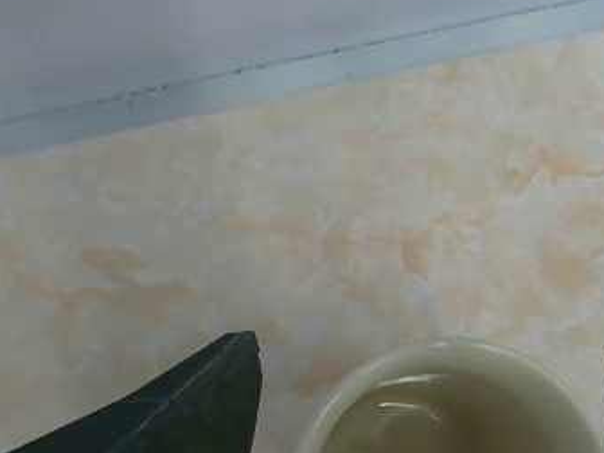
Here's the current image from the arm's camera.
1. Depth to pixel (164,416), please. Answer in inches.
4.1 inches
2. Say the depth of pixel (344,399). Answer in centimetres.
21.7 centimetres
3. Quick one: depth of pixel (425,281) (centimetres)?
35.8 centimetres
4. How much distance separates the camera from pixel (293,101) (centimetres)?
37.9 centimetres
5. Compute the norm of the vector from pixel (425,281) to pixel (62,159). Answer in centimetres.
17.3 centimetres
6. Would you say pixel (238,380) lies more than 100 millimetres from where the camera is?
yes
